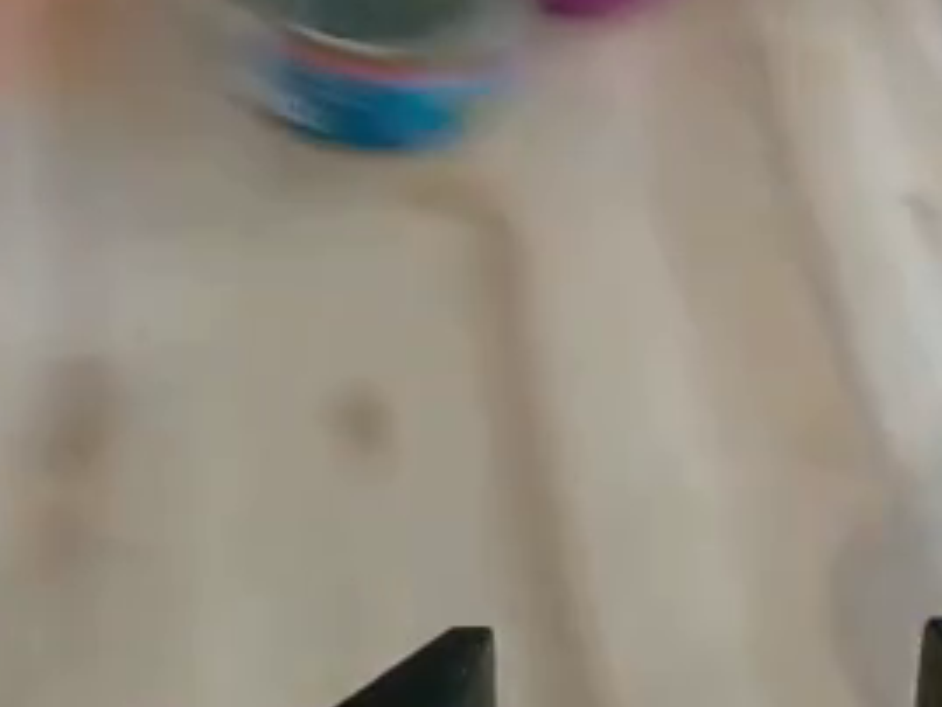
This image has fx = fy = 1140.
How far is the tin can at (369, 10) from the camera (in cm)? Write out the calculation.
Real size ≈ 7.7 cm
Edges: (232, 10), (527, 10)
Size in pixels = 527 - 232 = 295 px
Distance from the camera = focal length · real size / size in pixels = 1140 · 7.7 / 295 = 29.8 cm
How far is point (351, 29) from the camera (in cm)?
29.5
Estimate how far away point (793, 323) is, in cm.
34.0
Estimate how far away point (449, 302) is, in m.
0.313
